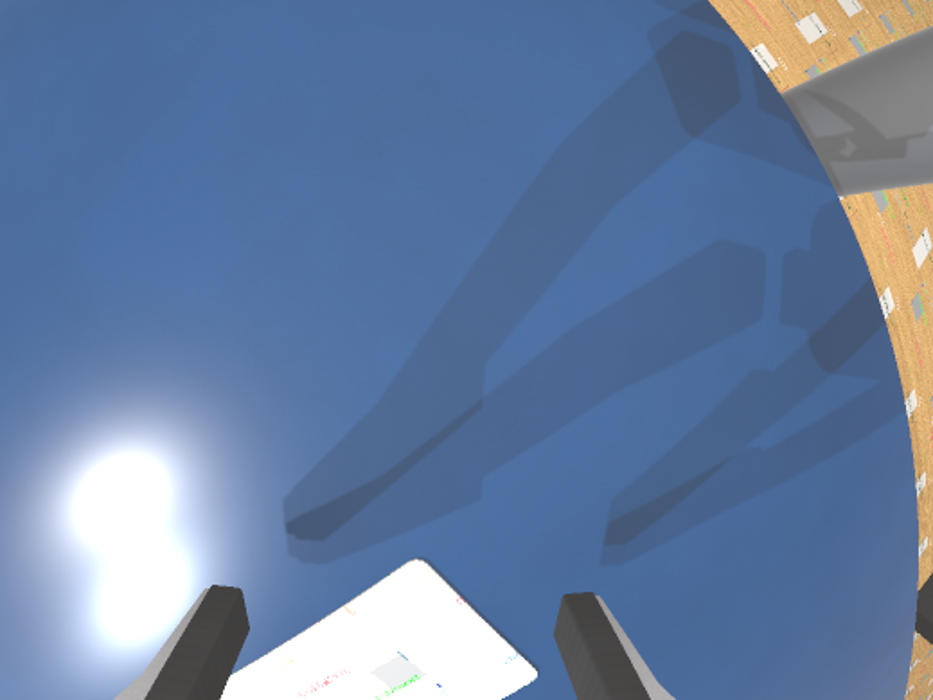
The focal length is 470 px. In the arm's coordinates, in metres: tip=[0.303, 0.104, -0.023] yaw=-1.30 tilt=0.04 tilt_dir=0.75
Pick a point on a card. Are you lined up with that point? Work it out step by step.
Card: pixel (376, 673)
Where the gripper would land: (403, 577)
Offset right in the image ≈ -0.006 m
Offset up in the image ≈ -0.033 m
Image right, in the arm's axes = (cos(yaw), sin(yaw)) = (cos(-1.30), sin(-1.30)) = (0.267, -0.964)
Image up, in the arm's axes = (-sin(yaw), cos(yaw)) = (0.964, 0.267)
Move = offset right * image right + offset up * image up = -0.006 * (0.267, -0.964) + (-0.033) * (0.964, 0.267) = (-0.033, -0.003) m
Goal = tip + move = (0.303, 0.104) + (-0.033, -0.003) = (0.270, 0.101) m
Length of the move = sqrt((-0.033)^2 + (-0.003)^2) = 0.033 m
Lined up (within 0.02 m)? 0.033 >= 0.02, so no
